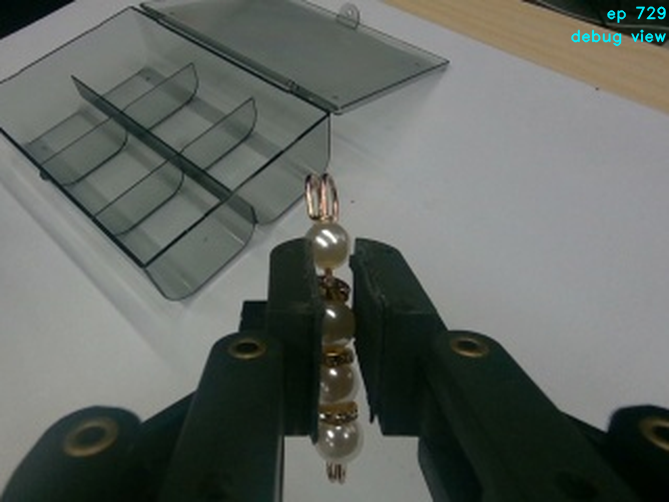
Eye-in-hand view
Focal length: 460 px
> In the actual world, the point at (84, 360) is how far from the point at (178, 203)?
9.9 centimetres.
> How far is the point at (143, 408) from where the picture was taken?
19.6 centimetres.
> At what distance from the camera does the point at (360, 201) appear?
25.8 centimetres.
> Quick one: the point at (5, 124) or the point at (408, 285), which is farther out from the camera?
The point at (5, 124).
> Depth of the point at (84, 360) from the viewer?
20.9 centimetres.
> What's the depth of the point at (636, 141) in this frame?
27.8 centimetres.
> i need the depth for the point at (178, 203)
25.8 centimetres.
